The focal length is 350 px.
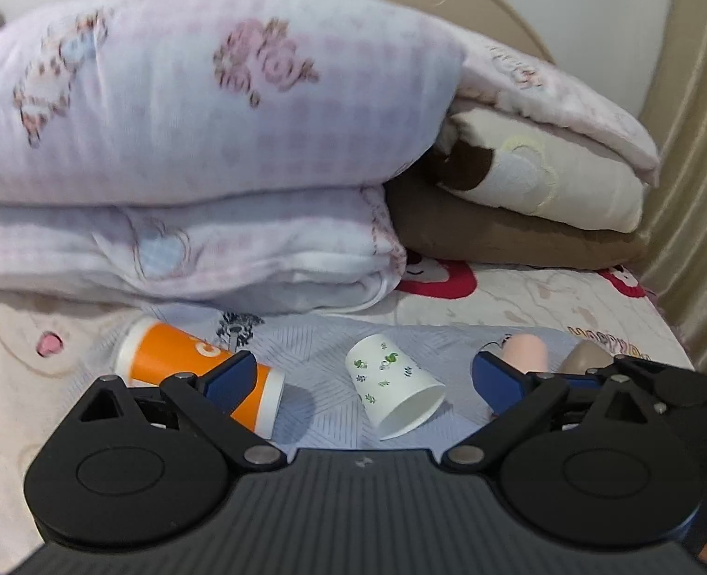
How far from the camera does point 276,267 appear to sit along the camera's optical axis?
338 millimetres

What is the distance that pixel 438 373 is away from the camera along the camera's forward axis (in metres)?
0.356

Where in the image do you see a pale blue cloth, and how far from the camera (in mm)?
(320, 358), 341 mm

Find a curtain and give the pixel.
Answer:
[683, 171]

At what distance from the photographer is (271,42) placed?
212 mm

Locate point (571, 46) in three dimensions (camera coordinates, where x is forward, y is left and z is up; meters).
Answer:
(0.673, -0.631, 0.696)

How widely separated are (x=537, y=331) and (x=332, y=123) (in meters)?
0.382

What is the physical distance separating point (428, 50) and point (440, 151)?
211mm

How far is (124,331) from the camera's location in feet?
0.750

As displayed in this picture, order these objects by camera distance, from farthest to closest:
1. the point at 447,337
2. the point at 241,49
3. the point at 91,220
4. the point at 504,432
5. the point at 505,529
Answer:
the point at 447,337, the point at 91,220, the point at 241,49, the point at 504,432, the point at 505,529

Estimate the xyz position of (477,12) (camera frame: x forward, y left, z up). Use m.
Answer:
(0.585, -0.289, 0.645)

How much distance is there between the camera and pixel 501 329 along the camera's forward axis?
0.422 meters

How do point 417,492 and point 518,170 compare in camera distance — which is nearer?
point 417,492

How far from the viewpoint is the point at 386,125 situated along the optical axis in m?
0.276

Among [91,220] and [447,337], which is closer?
[91,220]

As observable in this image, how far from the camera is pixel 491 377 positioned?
121 millimetres

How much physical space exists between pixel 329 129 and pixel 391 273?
192 mm

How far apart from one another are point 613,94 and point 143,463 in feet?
4.424

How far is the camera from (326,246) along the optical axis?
1.111 feet
